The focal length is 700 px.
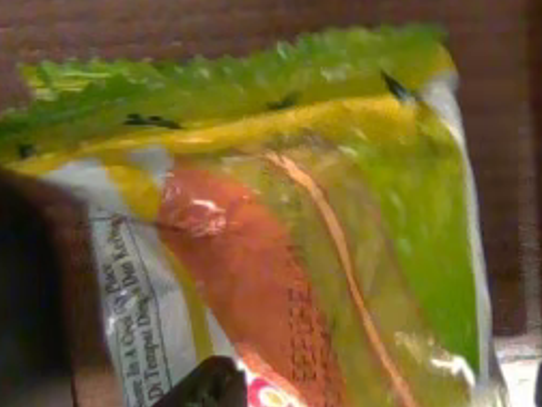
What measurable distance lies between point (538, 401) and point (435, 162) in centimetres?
3.8

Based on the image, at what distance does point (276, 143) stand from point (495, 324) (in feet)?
0.140

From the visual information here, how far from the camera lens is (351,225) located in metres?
0.094

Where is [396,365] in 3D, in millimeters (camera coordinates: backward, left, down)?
(-98, -18, 22)

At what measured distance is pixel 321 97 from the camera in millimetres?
94

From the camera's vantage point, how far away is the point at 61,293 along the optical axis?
10.8 centimetres

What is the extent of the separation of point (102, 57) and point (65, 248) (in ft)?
0.092

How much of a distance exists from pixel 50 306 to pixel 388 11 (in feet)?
0.208

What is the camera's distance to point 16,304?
98 millimetres

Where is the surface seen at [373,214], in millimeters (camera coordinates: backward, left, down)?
(-94, -14, 1)

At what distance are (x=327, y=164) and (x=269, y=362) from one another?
0.093 ft

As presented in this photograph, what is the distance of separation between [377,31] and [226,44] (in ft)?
0.068

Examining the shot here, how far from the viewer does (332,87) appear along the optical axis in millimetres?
94

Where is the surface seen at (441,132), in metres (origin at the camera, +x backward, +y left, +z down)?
(-0.093, -0.023, -0.010)

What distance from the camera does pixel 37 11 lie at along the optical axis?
99 millimetres

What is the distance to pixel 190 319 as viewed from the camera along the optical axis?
0.327 feet

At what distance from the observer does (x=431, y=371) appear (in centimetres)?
9.9

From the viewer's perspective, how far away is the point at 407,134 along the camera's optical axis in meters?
0.093
